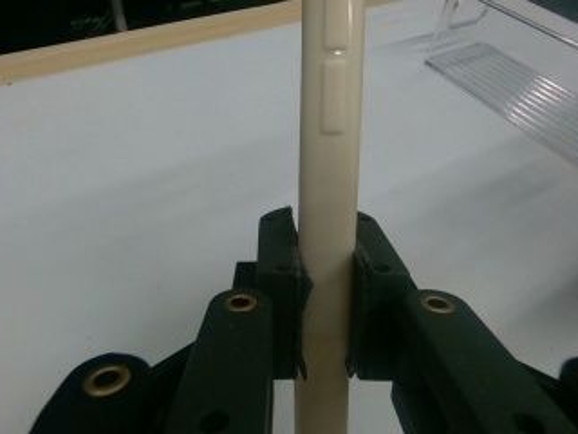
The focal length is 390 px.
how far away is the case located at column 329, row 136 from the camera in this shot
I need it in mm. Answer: 80 millimetres.
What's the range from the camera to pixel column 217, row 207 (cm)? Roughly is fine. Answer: 25 centimetres.
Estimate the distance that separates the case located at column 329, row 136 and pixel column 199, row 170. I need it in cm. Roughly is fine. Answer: 21 centimetres.
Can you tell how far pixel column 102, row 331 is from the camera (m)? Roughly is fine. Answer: 0.20 metres.
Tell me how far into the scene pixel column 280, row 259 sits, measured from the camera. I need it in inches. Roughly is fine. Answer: 3 inches.
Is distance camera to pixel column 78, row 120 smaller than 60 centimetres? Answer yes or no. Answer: Yes.
